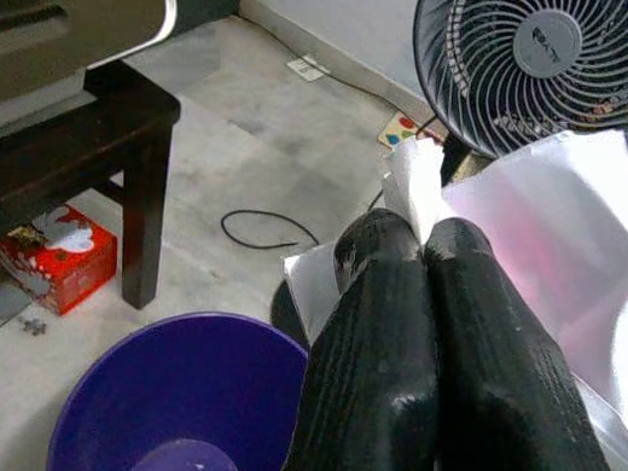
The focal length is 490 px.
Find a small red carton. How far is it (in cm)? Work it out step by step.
Position in the image: (60, 256)
Endpoints: (21, 285), (98, 225)
Span in the image = sqrt((98 - 21)^2 + (285 - 225)^2) = 98 px
Physical span ≈ 14.8 cm
Distance from the camera = focal length * physical span / span in the image = 490 * 14.8 / 98 = 74.0 cm
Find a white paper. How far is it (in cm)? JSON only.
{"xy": [558, 207], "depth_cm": 11.0}
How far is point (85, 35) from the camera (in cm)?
40.0
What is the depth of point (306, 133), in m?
1.306
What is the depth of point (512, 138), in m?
0.501
